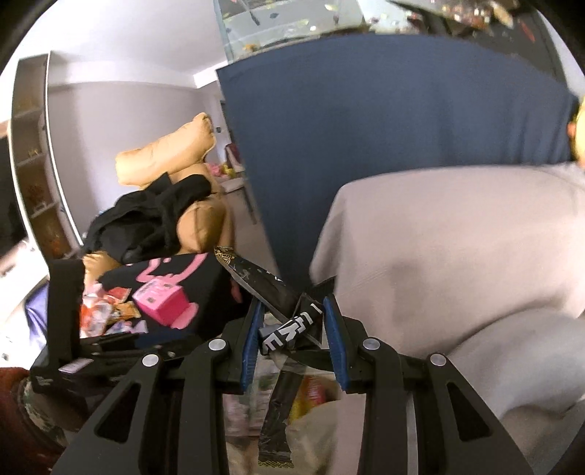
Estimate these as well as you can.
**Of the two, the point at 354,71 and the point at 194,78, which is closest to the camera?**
The point at 354,71 is the nearer one.

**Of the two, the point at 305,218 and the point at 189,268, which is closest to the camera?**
The point at 305,218 is the nearer one.

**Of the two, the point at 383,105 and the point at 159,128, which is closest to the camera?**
The point at 383,105 is the nearer one.

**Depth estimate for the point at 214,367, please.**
It's about 67mm away.

